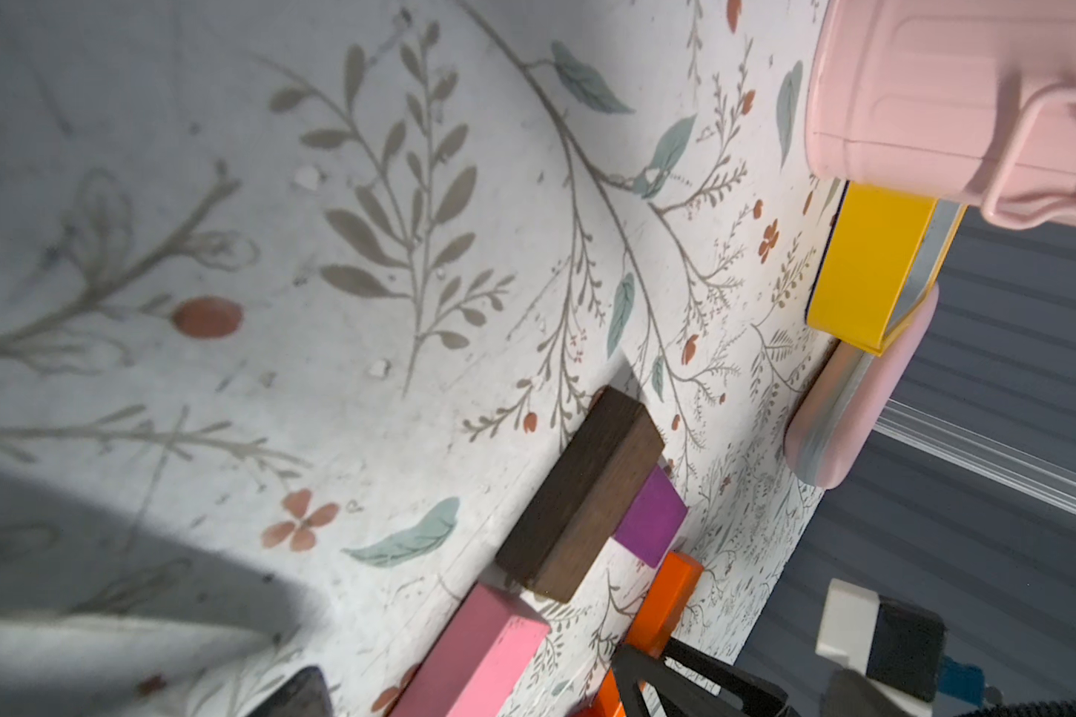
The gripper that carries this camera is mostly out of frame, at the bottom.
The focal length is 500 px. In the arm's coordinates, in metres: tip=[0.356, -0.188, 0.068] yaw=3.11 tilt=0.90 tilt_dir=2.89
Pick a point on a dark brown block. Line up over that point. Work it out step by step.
Dark brown block: at (575, 512)
Where the gripper would land: (422, 555)
Gap right in the image: about 0.038 m
Gap up in the image: about -0.008 m, ignoring height (the point only appears above the landing spot because of the viewpoint)
Image right, in the arm's axes = (cos(yaw), sin(yaw)) = (cos(3.11), sin(3.11)) = (-1.000, 0.032)
Image up, in the arm's axes = (-sin(yaw), cos(yaw)) = (-0.032, -1.000)
Move = gap right * image right + gap up * image up = 0.038 * (-1.000, 0.032) + (-0.008) * (-0.032, -1.000) = (-0.038, 0.009) m
New position = tip + move = (0.356, -0.188) + (-0.038, 0.009) = (0.318, -0.179) m
Length of the move = sqrt((-0.038)^2 + 0.009^2) = 0.039 m
Lined up before the move (within 0.02 m)? 0.039 >= 0.02, so no
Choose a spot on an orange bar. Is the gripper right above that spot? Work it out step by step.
Orange bar: at (664, 605)
Where the gripper would land: (422, 555)
Gap right in the image: about 0.108 m
Gap up in the image: about -0.133 m
Image right, in the arm's axes = (cos(yaw), sin(yaw)) = (cos(3.11), sin(3.11)) = (-1.000, 0.032)
Image up, in the arm's axes = (-sin(yaw), cos(yaw)) = (-0.032, -1.000)
Move = gap right * image right + gap up * image up = 0.108 * (-1.000, 0.032) + (-0.133) * (-0.032, -1.000) = (-0.104, 0.136) m
New position = tip + move = (0.356, -0.188) + (-0.104, 0.136) = (0.252, -0.052) m
Length of the move = sqrt((-0.104)^2 + 0.136^2) = 0.171 m
Lined up (within 0.02 m)? 0.171 >= 0.02, so no
